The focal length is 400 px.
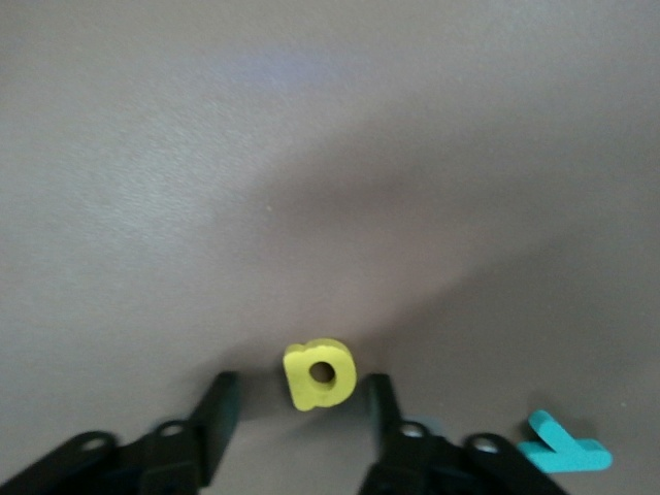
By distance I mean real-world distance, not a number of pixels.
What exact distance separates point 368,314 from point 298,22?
0.105m

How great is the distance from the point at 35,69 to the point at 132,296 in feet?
0.279

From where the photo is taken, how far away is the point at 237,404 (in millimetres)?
156

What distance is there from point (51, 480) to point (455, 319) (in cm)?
12.9

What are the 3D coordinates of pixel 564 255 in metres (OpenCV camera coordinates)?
(0.085, 0.002, 0.146)

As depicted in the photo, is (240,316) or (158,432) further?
(240,316)

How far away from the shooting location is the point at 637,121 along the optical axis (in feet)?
0.454

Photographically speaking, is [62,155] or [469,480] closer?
[469,480]

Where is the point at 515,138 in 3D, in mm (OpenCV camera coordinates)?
(64, -39, 139)

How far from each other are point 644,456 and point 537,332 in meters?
0.069

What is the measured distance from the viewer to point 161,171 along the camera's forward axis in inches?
5.57

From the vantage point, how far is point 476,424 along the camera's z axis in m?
0.156

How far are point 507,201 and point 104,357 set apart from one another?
6.36 inches

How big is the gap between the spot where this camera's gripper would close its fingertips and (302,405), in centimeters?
1.8

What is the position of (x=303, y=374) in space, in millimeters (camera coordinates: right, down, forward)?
(-10, 45, 144)

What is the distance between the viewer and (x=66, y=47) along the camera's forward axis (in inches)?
5.32

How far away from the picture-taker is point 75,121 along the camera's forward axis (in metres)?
0.139

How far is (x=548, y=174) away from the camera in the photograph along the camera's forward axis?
0.141 meters

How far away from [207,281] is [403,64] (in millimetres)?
103

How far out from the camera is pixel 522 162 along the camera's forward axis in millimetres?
141

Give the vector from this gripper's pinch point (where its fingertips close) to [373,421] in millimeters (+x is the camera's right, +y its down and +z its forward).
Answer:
(25, 2, -22)

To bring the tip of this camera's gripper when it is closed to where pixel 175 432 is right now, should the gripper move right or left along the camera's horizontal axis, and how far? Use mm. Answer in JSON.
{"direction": "left", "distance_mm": 34}

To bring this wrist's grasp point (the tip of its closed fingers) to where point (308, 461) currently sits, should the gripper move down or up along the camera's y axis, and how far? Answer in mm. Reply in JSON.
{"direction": "down", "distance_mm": 25}

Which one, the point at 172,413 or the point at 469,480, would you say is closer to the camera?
the point at 469,480

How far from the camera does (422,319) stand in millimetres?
149
